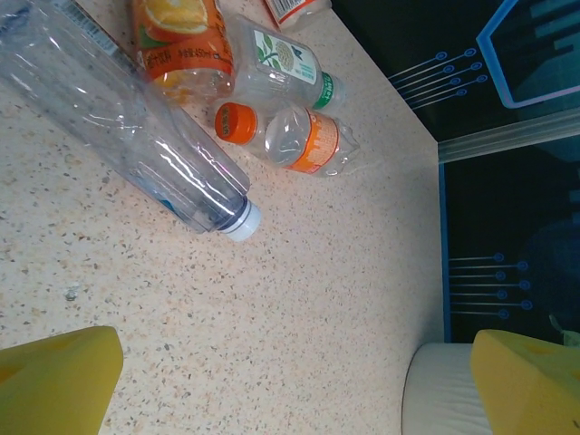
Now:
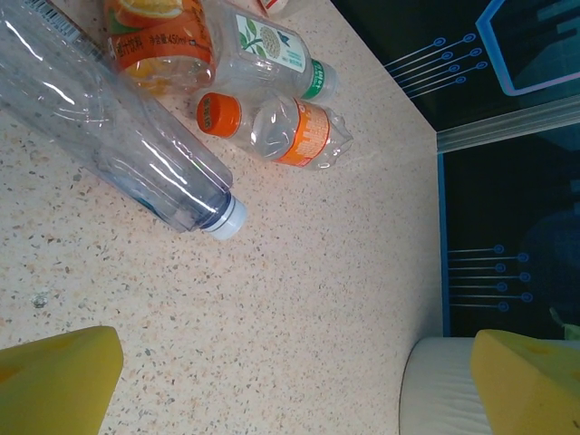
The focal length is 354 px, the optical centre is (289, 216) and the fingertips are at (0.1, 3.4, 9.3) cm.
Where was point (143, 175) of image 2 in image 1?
[165, 178]
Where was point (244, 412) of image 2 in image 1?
[254, 409]
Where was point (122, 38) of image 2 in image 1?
[152, 51]
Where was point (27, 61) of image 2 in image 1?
[65, 71]
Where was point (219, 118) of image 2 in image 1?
[237, 126]
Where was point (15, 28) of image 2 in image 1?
[57, 42]
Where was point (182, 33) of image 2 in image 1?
[207, 47]
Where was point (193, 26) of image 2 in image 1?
[217, 41]
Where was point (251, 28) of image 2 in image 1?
[268, 43]
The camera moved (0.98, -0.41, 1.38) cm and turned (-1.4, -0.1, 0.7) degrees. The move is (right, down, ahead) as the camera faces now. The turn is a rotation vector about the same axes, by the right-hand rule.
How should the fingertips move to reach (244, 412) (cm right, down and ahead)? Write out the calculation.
In image 1: (254, 409)
Lens distortion: small
With the camera's turn undone = (254, 409) rotated by (1.4, 0.1, -0.7) degrees = (257, 398)
Shift in y = 398 − 412 = -14 px
Pixels from centre = 398 − 216 = 182 px
Depth = (focal length × move down − pixels from centre × move ahead) / shift = (354 × (-0.41) − 182 × 1.38) / (-14) = (-145.14 − 251.16) / (-14) = -396.3 / (-14) = 28.3 cm
Right of the camera ≈ -3.7 cm
Down from the camera ≈ 15.8 cm
Offset = (right, down, depth) − fingertips = (-3.7, 15.8, 28.3) − (0.1, 3.4, 9.3) = (-3.8, 12.4, 19.0) cm
Would the fingertips close on that exact spot? no
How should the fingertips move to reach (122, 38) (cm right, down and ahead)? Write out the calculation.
In image 1: (152, 51)
Lens distortion: small
With the camera's turn undone = (152, 51) rotated by (1.4, 0.1, -0.7) degrees = (149, 42)
Shift in x = 149 − 122 = 27 px
Pixels from centre = 149 − 289 = -140 px
Depth = (focal length × move right − pixels from centre × move ahead) / shift = (354 × 0.98 − (-140) × 1.38) / 27 = (346.92 − (-193.2)) / 27 = 540.12 / 27 = 20.0 cm
Right of the camera ≈ -9.6 cm
Down from the camera ≈ -10.2 cm
Offset = (right, down, depth) − fingertips = (-9.6, -10.2, 20.0) − (0.1, 3.4, 9.3) = (-9.7, -13.6, 10.7) cm
Would the fingertips close on that exact spot? no
